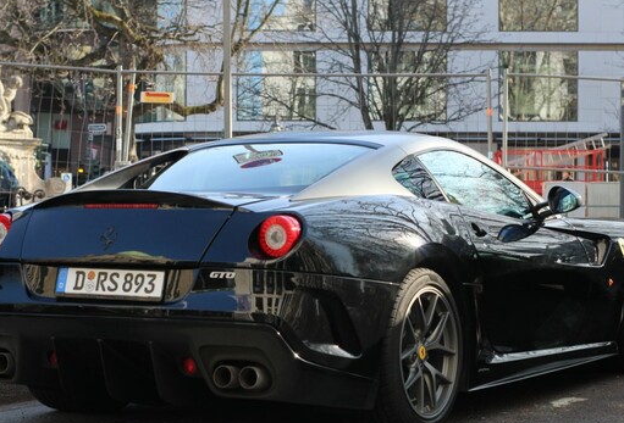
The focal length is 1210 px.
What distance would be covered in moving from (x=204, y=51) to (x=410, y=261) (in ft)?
80.6

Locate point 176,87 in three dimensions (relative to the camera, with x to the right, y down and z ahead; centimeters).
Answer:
(-183, -168, 1632)

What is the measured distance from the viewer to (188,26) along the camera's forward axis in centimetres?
2853

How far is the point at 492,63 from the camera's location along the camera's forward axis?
154 ft

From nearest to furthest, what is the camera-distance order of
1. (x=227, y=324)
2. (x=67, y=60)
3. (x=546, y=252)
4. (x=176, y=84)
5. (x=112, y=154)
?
(x=227, y=324) → (x=546, y=252) → (x=112, y=154) → (x=176, y=84) → (x=67, y=60)

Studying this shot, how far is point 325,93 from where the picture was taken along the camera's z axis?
1816 cm

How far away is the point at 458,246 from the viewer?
5.36m

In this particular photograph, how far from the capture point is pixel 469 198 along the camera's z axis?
19.1 ft

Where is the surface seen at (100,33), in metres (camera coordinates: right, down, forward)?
(-4.95, -4.18, 28.45)

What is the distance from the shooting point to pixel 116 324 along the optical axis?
465 cm

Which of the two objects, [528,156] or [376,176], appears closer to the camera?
[376,176]

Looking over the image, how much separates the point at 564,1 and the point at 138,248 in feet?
155

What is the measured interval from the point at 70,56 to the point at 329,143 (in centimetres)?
2437

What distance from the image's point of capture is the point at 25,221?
5086mm

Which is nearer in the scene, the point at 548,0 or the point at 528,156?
the point at 528,156

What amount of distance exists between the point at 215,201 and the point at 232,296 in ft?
1.35

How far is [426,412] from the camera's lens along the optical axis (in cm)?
509

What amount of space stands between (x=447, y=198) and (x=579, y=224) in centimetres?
129

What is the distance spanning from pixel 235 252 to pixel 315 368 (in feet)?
1.75

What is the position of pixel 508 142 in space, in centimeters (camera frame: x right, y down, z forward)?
(213, -75, 1306)

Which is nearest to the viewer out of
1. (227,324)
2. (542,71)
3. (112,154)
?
(227,324)

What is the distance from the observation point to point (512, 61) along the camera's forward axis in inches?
1900

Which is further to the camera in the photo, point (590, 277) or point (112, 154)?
point (112, 154)
